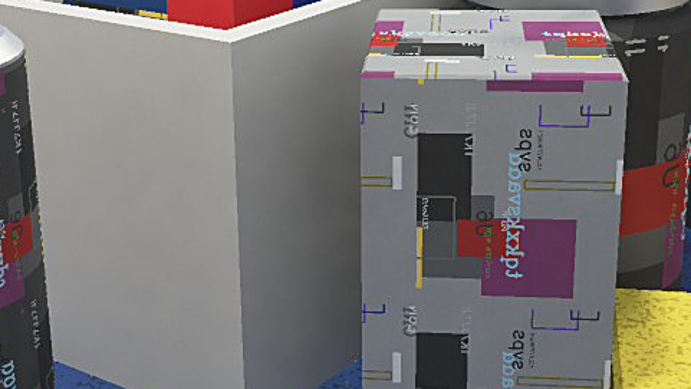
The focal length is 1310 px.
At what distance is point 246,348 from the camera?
381 mm

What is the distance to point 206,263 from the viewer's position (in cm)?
37.8

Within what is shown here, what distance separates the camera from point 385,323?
1.108 ft

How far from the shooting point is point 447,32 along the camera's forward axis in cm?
35.4

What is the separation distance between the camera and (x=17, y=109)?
30.0 centimetres

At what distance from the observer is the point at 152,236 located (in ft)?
1.274

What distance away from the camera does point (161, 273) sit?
39.1cm

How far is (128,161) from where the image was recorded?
385mm

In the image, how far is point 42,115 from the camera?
0.402 meters
